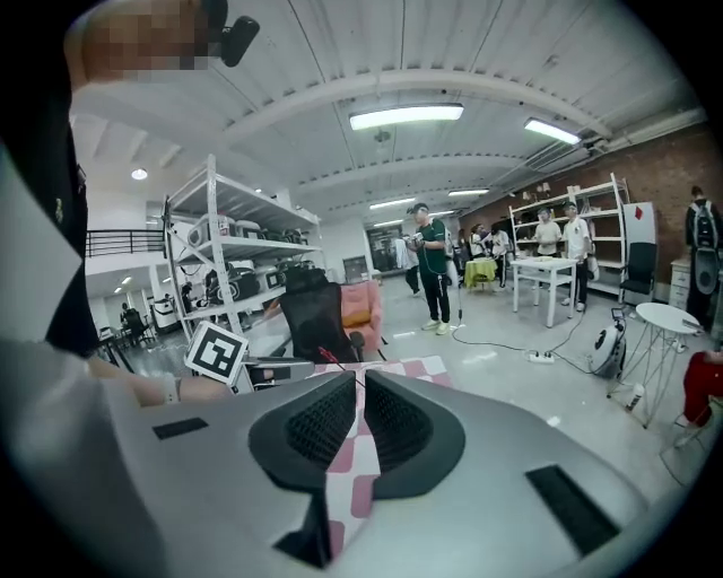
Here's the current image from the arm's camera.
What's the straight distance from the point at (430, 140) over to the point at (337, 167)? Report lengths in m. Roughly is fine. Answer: 1.7 m.
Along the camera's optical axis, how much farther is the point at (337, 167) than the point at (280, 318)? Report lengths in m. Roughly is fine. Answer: 0.9 m.
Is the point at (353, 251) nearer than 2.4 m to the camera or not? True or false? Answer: False.
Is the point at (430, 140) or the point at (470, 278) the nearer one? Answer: The point at (430, 140).
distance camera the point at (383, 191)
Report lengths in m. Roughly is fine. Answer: 4.3 m.
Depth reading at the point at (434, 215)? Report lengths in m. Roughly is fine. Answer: 5.1 m.
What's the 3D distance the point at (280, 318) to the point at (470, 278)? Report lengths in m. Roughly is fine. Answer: 3.7 m.
